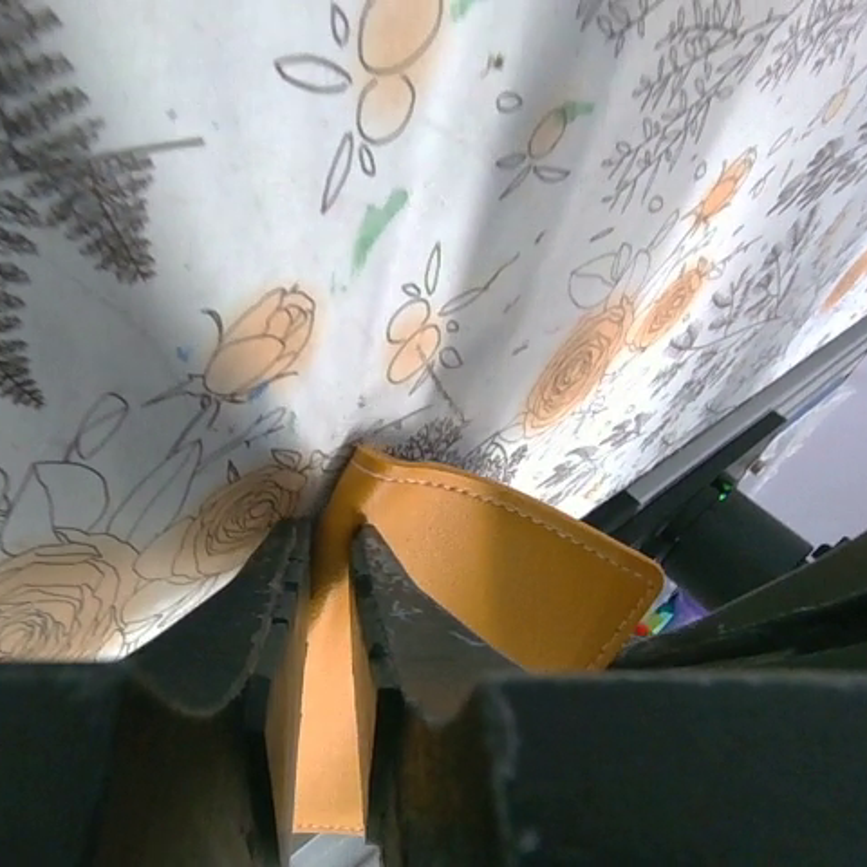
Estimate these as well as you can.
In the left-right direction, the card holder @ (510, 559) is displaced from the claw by 3.7 cm to the right.
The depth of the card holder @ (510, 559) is 15.7 cm.
